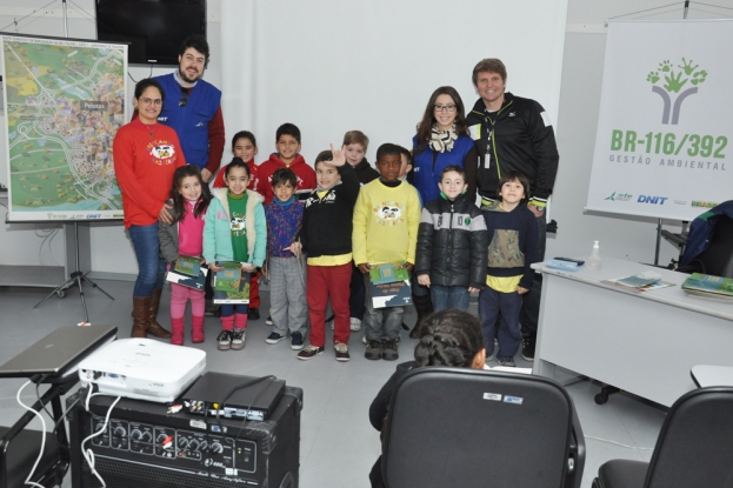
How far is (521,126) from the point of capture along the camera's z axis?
12.5 feet

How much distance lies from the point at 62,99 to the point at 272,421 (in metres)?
3.61

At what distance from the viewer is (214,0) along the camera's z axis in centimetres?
488

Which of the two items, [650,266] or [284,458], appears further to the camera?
[650,266]

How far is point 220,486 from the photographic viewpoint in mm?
1649

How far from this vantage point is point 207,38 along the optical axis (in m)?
4.93

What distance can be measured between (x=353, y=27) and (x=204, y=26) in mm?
1217

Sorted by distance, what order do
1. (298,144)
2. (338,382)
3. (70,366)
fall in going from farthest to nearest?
(298,144)
(338,382)
(70,366)

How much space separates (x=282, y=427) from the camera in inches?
66.7

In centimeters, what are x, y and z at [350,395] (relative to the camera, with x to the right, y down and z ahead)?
(-9, 79, 321)

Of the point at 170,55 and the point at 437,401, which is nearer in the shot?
the point at 437,401

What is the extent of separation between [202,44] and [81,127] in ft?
3.75

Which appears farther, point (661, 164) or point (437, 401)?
point (661, 164)

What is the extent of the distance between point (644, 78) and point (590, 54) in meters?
0.56

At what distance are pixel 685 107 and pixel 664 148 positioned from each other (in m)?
0.29

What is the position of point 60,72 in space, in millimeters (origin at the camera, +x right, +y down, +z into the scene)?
(-2126, -1194, 4297)

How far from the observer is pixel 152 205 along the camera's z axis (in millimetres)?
3709

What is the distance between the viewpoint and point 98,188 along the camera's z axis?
4.52 metres

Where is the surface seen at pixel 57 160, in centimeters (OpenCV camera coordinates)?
(-219, -59, 438)

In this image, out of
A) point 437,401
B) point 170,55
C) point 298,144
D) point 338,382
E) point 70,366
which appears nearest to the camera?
point 437,401

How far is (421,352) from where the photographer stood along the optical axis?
1.64m

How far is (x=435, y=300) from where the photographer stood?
12.1 ft

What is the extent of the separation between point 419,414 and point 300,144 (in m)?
3.23
